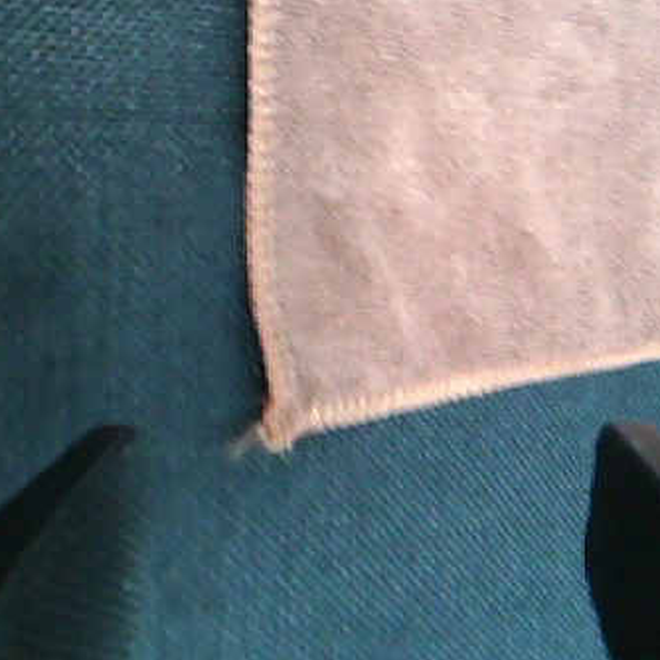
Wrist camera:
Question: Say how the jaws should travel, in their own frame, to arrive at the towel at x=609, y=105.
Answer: 0.061 m right, then 0.018 m up, then 0.132 m forward

